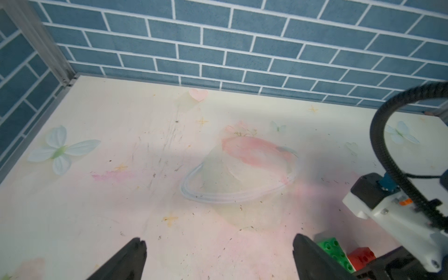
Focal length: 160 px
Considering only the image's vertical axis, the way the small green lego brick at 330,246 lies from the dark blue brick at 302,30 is down.
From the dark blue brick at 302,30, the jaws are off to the left as seen in the photo.
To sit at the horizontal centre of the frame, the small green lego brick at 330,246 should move left.
